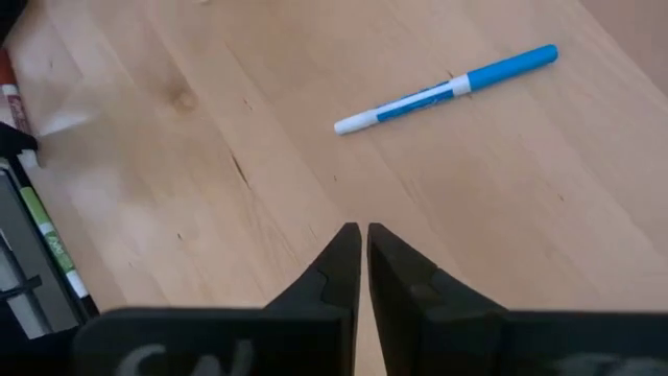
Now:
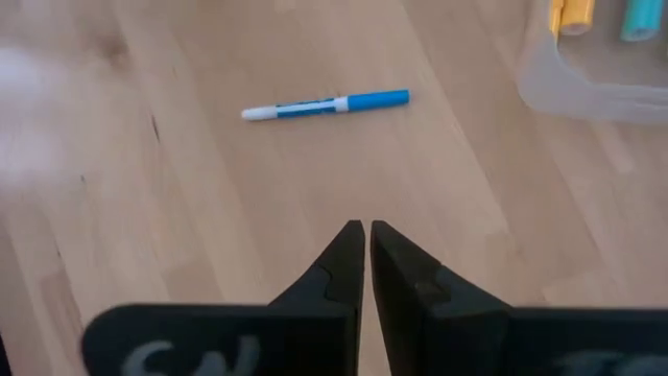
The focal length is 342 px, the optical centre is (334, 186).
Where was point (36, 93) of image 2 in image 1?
[115, 158]
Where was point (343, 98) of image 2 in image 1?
[462, 77]
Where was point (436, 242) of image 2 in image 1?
[639, 238]
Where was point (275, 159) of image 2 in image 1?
[386, 173]
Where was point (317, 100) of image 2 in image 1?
[427, 88]
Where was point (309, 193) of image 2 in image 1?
[440, 206]
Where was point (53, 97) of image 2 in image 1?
[132, 158]
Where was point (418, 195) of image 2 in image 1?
[595, 180]
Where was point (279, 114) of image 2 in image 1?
[379, 116]
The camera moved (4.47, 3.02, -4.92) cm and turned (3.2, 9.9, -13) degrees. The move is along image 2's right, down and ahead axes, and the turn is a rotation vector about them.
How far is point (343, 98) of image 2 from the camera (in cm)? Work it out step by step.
Match in image 1: (462, 77)
Lens distortion: small
Corrected for the turn = (462, 77) rotated by (-3.2, -9.9, 13) degrees = (415, 126)
Shift in x = 415 - 343 = 72 px
Pixels from centre = 415 - 334 = 81 px
Depth = (focal length × move right - pixels from centre × move ahead) / shift = (342 × 4.47 - 81 × (-4.92)) / 72 = (1528.74 - (-398.52)) / 72 = 1927.26 / 72 = 26.8 cm
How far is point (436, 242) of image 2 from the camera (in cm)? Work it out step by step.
Match in image 1: (639, 238)
Lens distortion: small
Corrected for the turn = (639, 238) rotated by (-3.2, -9.9, 13) degrees = (531, 304)
Shift in x = 531 - 436 = 95 px
Pixels from centre = 531 - 334 = 197 px
Depth = (focal length × move right - pixels from centre × move ahead) / shift = (342 × 4.47 - 197 × (-4.92)) / 95 = (1528.74 - (-969.24)) / 95 = 2497.98 / 95 = 26.3 cm
